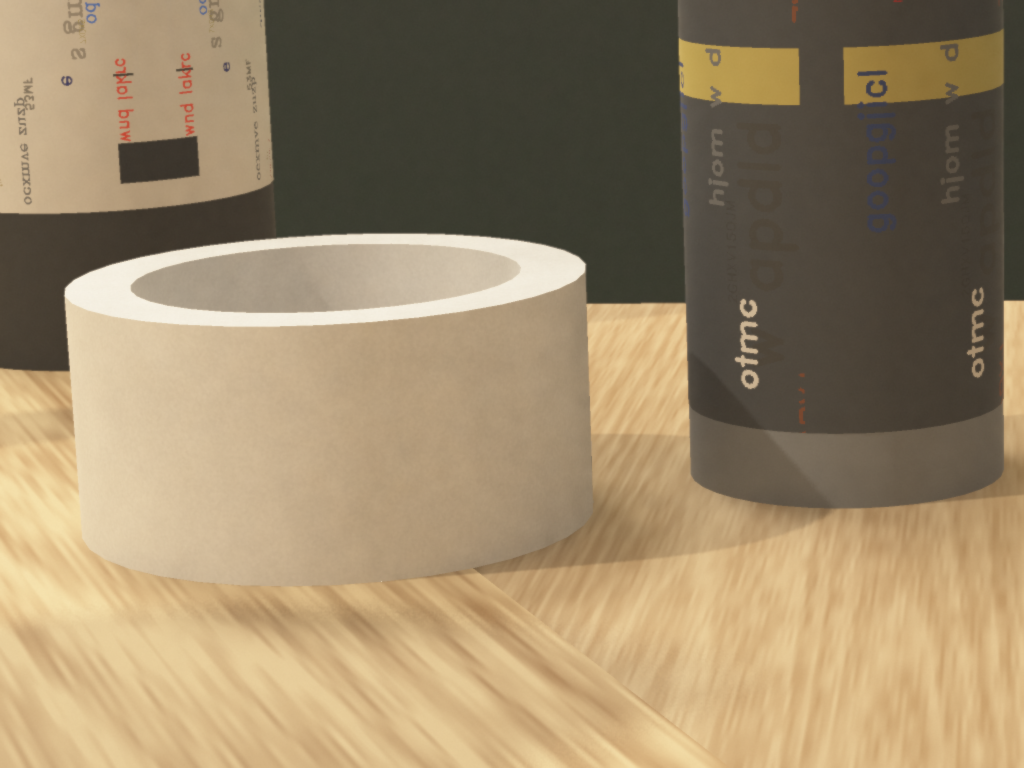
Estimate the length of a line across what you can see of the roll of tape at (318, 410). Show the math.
Real size ≈ 9.8 cm
Opposite edges: (74, 421), (589, 398)
Apparent size = √((589 - 74)² + (421 - 398)²) = 516 px
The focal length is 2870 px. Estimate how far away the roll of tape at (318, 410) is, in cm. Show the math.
Depth = focal length · real size / apparent size = 2870 · 9.8 / 516 = 54.5 cm
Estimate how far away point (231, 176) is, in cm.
72.6
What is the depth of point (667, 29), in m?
1.039
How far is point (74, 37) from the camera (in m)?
0.700
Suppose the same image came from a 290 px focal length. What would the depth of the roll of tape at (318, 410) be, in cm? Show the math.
Depth = focal length · real size / apparent size = 290 · 9.8 / 516 = 5.5 cm
